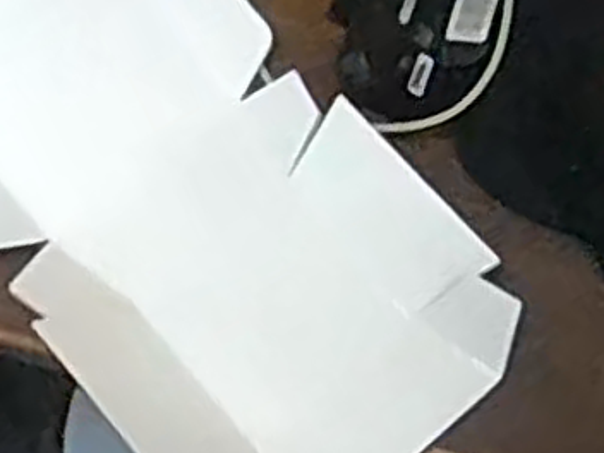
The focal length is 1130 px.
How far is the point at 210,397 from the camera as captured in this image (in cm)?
49.9

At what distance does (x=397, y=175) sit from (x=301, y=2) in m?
0.110

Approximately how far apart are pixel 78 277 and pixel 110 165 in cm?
5.5

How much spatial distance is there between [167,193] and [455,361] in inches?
6.04

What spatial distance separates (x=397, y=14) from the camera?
1.710 ft

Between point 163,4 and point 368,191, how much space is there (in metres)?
0.137

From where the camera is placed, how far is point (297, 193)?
521 millimetres

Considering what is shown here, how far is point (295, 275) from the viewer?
0.514 m

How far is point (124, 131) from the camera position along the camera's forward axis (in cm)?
54.0

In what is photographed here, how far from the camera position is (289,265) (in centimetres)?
51.6

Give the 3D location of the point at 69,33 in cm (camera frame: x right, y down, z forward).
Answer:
(-11.0, -9.2, 55.1)

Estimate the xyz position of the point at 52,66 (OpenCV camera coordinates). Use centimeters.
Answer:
(-11.8, -7.6, 54.8)

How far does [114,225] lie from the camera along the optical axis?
0.526 m

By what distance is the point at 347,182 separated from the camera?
0.516 meters

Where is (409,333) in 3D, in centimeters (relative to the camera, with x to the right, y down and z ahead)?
(4.8, 4.7, 50.1)

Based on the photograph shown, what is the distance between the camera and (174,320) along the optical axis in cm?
51.2

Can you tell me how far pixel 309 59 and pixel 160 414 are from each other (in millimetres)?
183

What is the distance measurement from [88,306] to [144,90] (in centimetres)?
10.9
